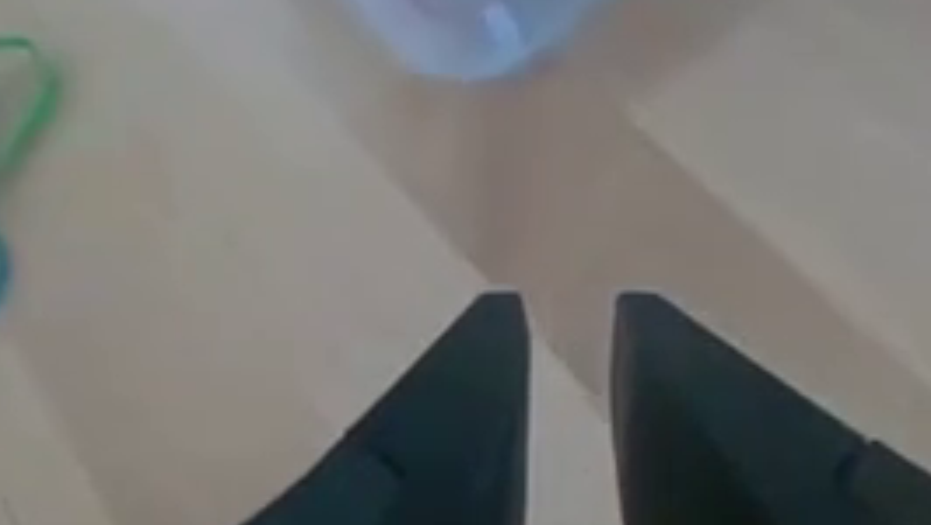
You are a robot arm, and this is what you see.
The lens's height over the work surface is 21.2 centimetres.
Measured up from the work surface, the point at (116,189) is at 0.0 centimetres.
